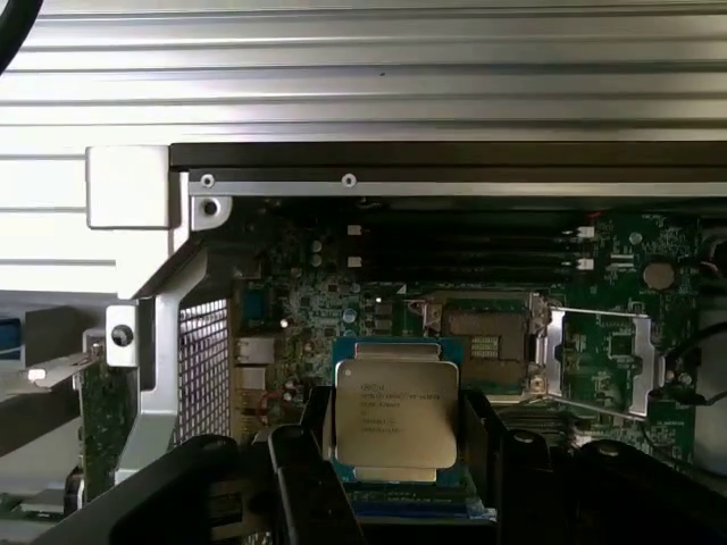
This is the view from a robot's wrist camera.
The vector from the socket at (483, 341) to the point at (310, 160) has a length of 19.3 centimetres.
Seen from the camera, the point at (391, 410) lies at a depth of 14.2 centimetres.
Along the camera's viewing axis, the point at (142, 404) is 17.6 centimetres out.
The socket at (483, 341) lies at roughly 29.9 centimetres from the camera.
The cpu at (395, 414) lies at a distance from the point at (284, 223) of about 19.5 centimetres.
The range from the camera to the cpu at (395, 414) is 14.2 centimetres.
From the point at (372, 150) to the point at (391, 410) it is 8.7 centimetres.
